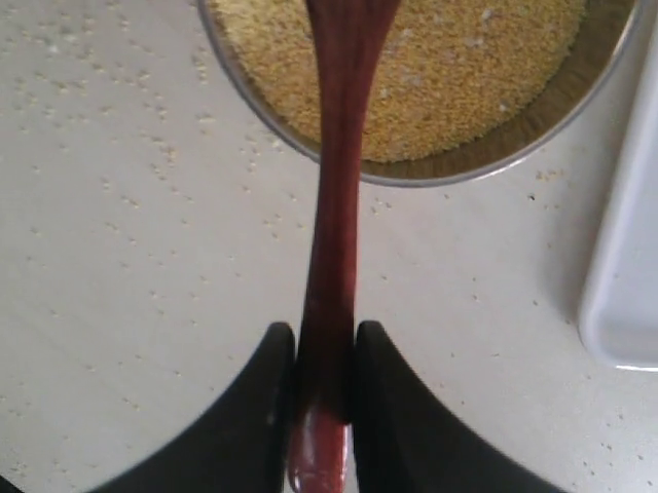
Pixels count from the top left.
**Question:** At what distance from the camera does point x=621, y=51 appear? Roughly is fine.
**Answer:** The depth of point x=621, y=51 is 16 centimeters.

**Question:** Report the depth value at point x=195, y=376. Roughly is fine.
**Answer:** The z-distance from the camera to point x=195, y=376 is 27 centimeters.

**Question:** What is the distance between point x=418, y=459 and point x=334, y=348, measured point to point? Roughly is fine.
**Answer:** The distance of point x=418, y=459 from point x=334, y=348 is about 4 centimeters.

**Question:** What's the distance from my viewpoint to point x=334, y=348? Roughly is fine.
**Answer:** From where the picture was taken, point x=334, y=348 is about 11 centimeters away.

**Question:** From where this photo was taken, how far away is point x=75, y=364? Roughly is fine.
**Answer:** Point x=75, y=364 lies at roughly 26 centimeters from the camera.

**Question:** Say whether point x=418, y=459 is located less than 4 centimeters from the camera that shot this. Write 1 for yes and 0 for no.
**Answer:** 0

